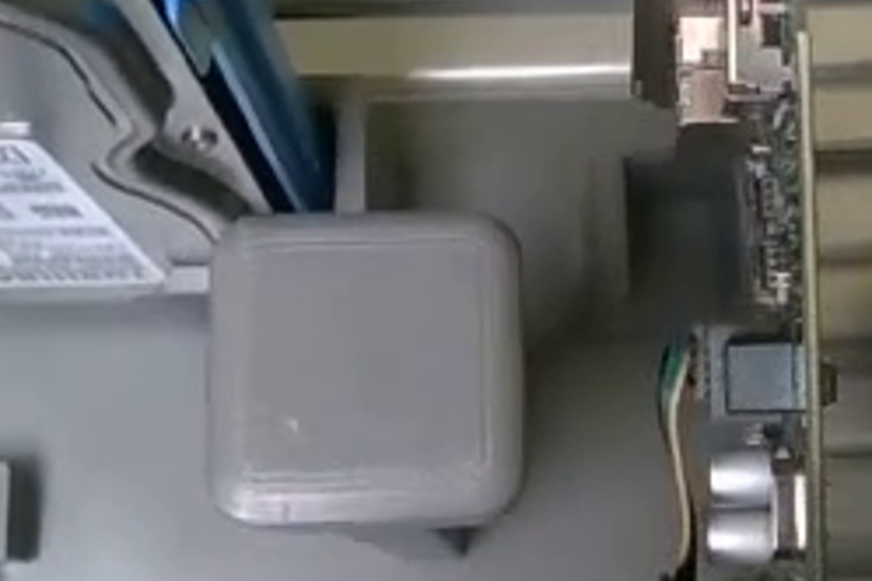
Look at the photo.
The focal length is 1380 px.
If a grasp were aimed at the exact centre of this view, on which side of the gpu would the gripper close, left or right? left
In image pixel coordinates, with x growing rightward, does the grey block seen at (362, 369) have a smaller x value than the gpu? yes
